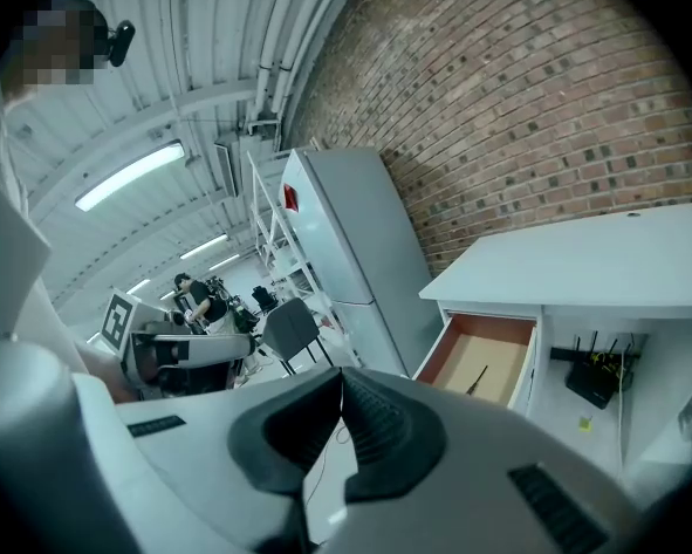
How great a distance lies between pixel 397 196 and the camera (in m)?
1.056

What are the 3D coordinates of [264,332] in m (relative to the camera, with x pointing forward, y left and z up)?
(1.194, 0.599, -0.403)

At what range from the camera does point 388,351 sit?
959 mm

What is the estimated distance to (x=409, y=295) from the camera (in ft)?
3.404

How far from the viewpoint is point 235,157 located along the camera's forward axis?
74.80 inches

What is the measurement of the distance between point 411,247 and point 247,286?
398.7 cm

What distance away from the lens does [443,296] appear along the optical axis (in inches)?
19.46

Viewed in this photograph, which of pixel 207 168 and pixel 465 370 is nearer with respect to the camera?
pixel 465 370

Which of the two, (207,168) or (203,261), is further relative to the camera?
(203,261)

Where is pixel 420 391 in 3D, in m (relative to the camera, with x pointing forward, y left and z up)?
(0.068, -0.034, -0.051)

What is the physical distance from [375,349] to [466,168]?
1.160 metres

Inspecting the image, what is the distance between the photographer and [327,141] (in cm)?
141.0

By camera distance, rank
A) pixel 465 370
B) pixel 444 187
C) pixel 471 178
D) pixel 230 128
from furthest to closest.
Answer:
pixel 230 128 → pixel 444 187 → pixel 471 178 → pixel 465 370

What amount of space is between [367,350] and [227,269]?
3.891 m

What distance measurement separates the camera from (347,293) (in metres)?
1.023

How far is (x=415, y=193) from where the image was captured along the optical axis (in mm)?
1038

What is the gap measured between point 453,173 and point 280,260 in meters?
1.803

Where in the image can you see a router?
(596, 380)
